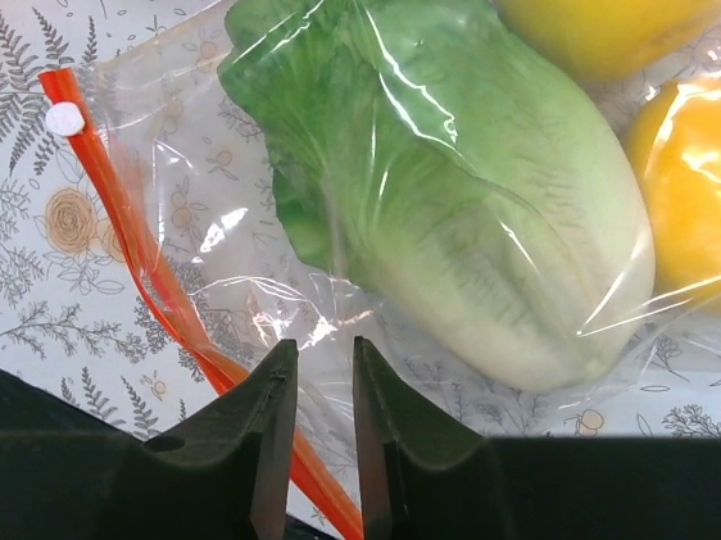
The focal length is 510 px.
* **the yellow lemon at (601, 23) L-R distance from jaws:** 8.6 cm to the right
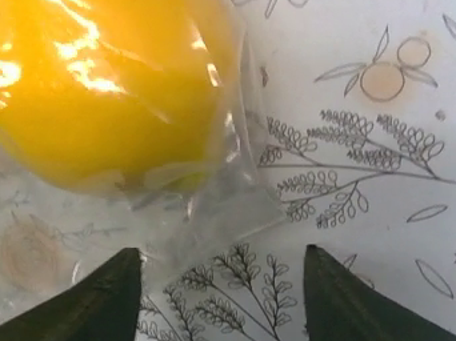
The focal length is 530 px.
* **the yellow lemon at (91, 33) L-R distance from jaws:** 2.6 cm to the left
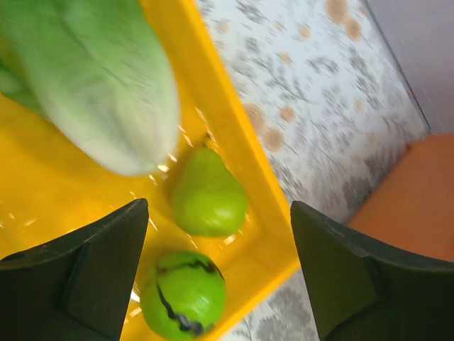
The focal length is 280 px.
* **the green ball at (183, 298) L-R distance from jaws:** 3.1 cm to the left
